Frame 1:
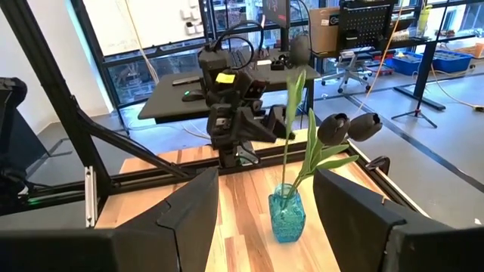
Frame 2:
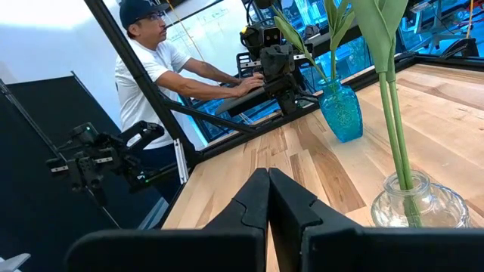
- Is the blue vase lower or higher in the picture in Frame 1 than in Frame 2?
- lower
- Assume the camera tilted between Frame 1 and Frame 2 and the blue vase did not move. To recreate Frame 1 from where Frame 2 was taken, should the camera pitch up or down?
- up
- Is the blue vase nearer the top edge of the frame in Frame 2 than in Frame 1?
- yes
